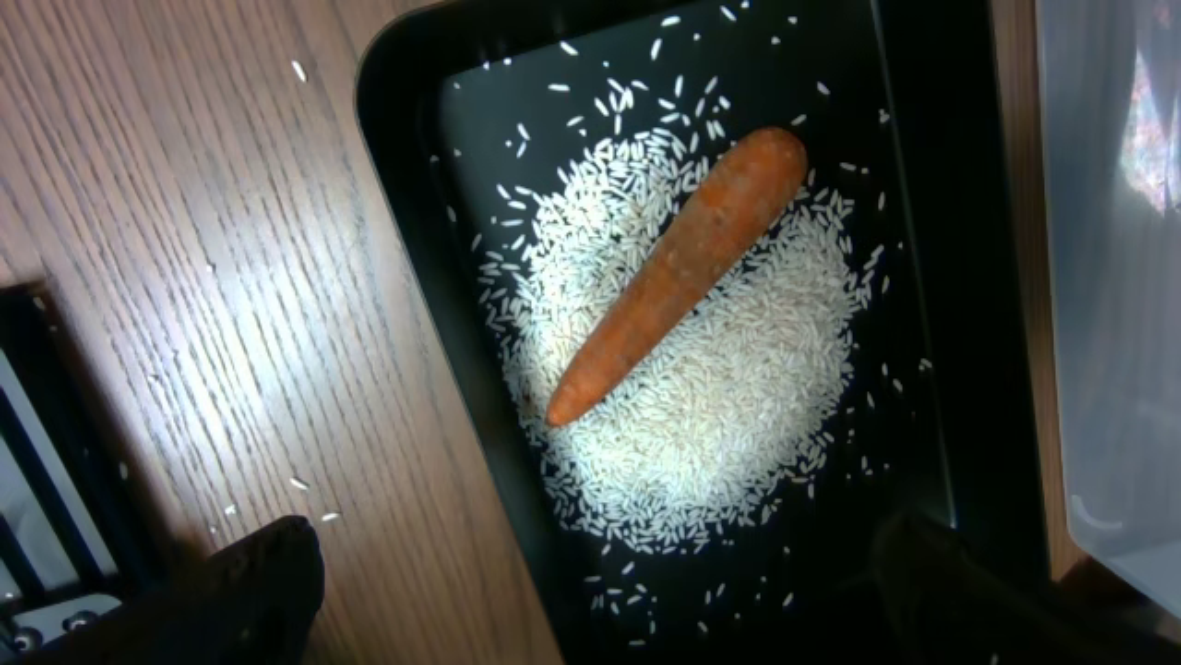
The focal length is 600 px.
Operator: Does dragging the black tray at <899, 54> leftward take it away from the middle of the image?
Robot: no
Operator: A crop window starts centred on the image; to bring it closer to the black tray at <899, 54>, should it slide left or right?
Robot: right
